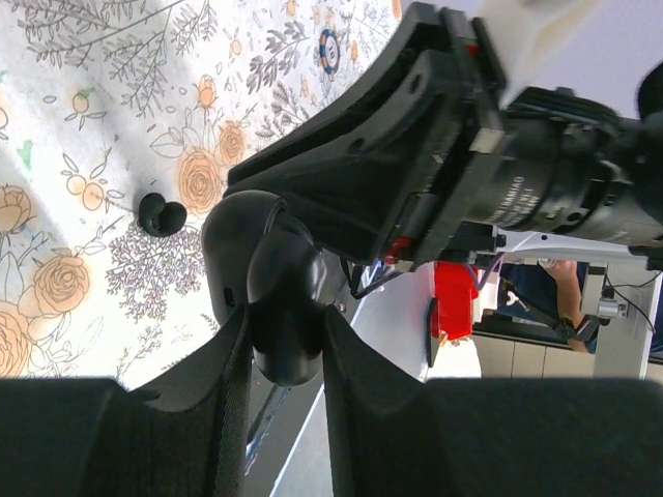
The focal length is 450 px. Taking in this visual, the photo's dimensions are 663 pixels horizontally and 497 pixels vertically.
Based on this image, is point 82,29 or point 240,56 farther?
point 240,56

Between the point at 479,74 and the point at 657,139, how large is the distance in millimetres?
69

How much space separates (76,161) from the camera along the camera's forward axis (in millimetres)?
192

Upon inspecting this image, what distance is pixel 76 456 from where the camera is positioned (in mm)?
32

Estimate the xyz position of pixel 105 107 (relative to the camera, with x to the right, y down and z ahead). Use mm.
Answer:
(-108, -67, 204)

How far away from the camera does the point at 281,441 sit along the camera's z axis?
385 millimetres

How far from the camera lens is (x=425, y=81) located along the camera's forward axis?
0.498 ft

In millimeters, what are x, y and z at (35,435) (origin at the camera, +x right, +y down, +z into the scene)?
(-21, 13, 30)

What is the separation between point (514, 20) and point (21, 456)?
0.565 feet

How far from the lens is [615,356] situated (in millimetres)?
1015

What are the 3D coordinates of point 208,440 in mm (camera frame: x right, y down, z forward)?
(-18, 29, 65)

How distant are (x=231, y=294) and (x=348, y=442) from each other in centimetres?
7.8

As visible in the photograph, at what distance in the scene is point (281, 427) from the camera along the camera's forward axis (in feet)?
1.258

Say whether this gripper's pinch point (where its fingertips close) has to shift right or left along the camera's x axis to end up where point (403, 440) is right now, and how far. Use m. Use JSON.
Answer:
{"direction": "right", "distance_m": 0.022}

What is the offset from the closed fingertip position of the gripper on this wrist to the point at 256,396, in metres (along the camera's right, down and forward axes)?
(-0.046, 0.097, 0.199)

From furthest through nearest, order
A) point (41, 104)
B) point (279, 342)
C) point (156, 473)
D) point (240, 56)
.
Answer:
1. point (240, 56)
2. point (41, 104)
3. point (279, 342)
4. point (156, 473)

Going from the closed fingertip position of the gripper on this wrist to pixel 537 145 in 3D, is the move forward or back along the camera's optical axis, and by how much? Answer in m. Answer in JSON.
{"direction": "forward", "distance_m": 0.032}

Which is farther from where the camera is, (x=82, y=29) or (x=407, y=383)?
(x=82, y=29)

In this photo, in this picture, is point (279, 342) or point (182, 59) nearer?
point (279, 342)

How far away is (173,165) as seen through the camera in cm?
24.9

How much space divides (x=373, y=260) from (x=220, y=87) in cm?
15.6

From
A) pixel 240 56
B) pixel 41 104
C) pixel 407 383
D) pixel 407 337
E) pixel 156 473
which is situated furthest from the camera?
pixel 407 337

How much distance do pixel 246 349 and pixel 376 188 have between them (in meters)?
0.105

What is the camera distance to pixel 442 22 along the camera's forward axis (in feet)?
0.579

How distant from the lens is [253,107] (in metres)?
0.317

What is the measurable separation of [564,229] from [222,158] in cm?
20.0

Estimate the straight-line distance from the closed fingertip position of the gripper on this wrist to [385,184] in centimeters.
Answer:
7.4
